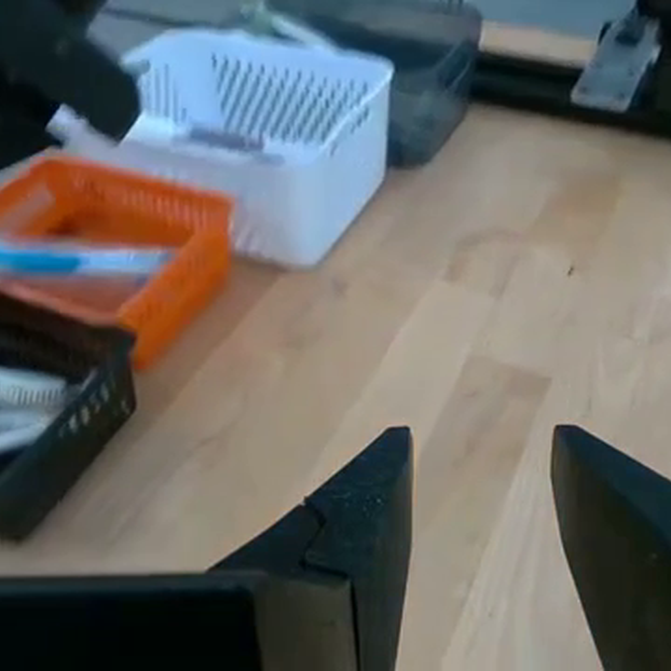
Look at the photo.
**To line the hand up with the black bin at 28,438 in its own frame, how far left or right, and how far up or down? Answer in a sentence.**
It's 7.7 in left and 3.3 in down.

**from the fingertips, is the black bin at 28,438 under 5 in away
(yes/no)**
No

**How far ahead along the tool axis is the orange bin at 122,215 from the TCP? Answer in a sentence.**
I'd say 12.4 in.

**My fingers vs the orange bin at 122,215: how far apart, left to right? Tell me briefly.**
Just about 8.4 in left.

